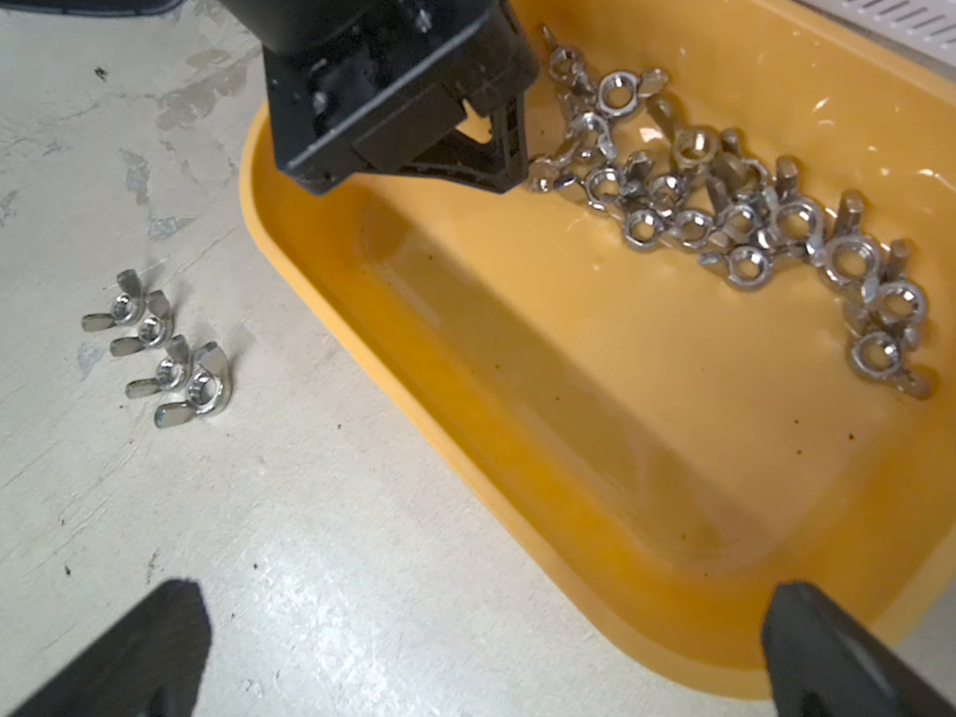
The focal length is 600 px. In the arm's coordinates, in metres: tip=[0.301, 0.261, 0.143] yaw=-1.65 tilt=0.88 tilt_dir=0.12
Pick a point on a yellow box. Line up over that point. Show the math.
Yellow box: pixel (650, 413)
Spot straight below the gripper: (546, 595)
Gap right in the image: about 0.032 m
Gap up in the image: about 0.054 m
Image right, in the arm's axes = (cos(yaw), sin(yaw)) = (cos(-1.65), sin(-1.65)) = (-0.079, -0.997)
Image up, in the arm's axes = (-sin(yaw), cos(yaw)) = (0.997, -0.079)
Move = gap right * image right + gap up * image up = 0.032 * (-0.079, -0.997) + 0.054 * (0.997, -0.079) = (0.051, -0.036) m
Goal = tip + move = (0.301, 0.261) + (0.051, -0.036) = (0.352, 0.225) m
Length of the move = sqrt(0.051^2 + (-0.036)^2) = 0.062 m
Lined up to begin with (within 0.02 m)? 0.062 >= 0.02, so no
